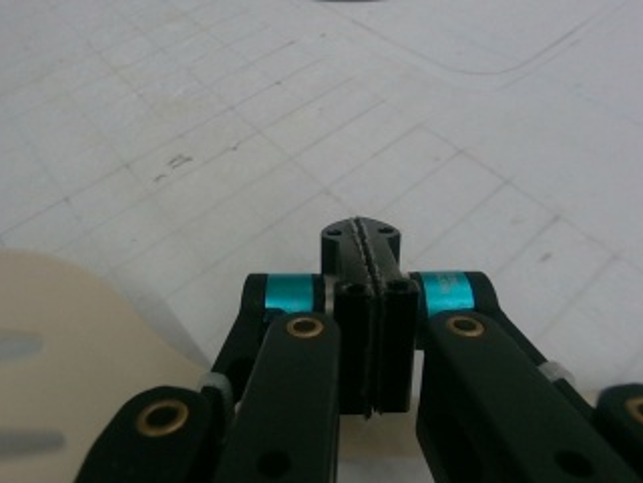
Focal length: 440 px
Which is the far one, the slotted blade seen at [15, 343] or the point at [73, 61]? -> The point at [73, 61]
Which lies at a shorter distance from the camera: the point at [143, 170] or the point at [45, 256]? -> The point at [45, 256]
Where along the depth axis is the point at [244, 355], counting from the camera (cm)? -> 7.4 centimetres
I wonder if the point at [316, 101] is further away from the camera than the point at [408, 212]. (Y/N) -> Y
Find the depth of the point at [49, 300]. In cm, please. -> 11.1 centimetres
